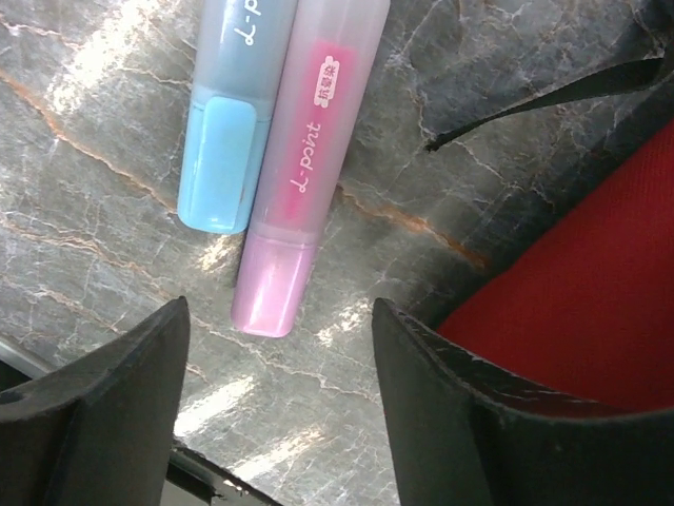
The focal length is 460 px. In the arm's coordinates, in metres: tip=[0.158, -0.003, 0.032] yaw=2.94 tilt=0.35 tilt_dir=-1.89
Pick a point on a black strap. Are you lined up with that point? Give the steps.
Black strap: pixel (631, 76)
Spot straight below the gripper: (279, 297)
Gap right in the picture ≈ 0.103 m
Gap up in the picture ≈ 0.069 m
Picture right, in the arm's axes = (cos(yaw), sin(yaw)) = (cos(2.94), sin(2.94)) = (-0.980, 0.200)
Picture up, in the arm's axes = (-sin(yaw), cos(yaw)) = (-0.200, -0.980)
Move = gap right · picture right + gap up · picture up = 0.103 · (-0.980, 0.200) + 0.069 · (-0.200, -0.980) = (-0.115, -0.047) m
New position = tip + move = (0.158, -0.003) + (-0.115, -0.047) = (0.043, -0.050) m
Length of the move = √((-0.115)² + (-0.047)²) = 0.124 m
Lined up (within 0.02 m)? 0.124 ≥ 0.02, so no
